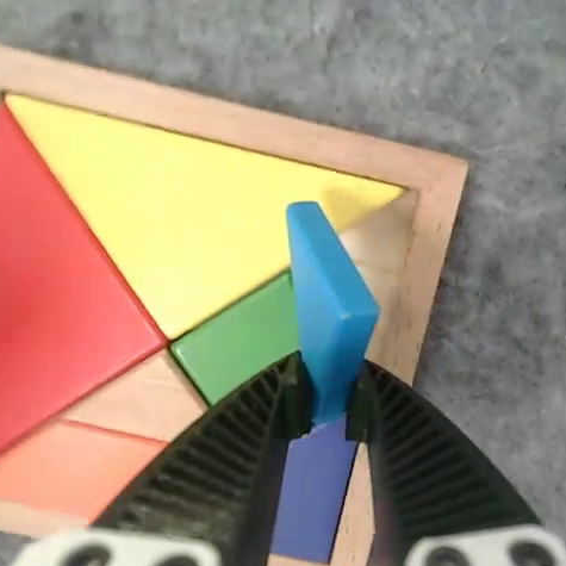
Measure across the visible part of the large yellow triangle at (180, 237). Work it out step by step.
True size: about 4.8 cm
Edge pixels: (159, 325), (204, 141)
Apparent size = sqrt((204 - 159)^2 + (325 - 141)^2) = 189 px
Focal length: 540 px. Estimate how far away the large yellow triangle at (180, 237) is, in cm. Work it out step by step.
Distance from the camera = focal length * true size / apparent size = 540 * 4.8 / 189 = 13.7 cm
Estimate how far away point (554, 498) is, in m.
0.152
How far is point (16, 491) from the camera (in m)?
0.147
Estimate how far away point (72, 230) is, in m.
0.134
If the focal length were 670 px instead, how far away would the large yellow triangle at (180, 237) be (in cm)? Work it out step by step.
Distance from the camera = focal length * true size / apparent size = 670 * 4.8 / 189 = 17.0 cm
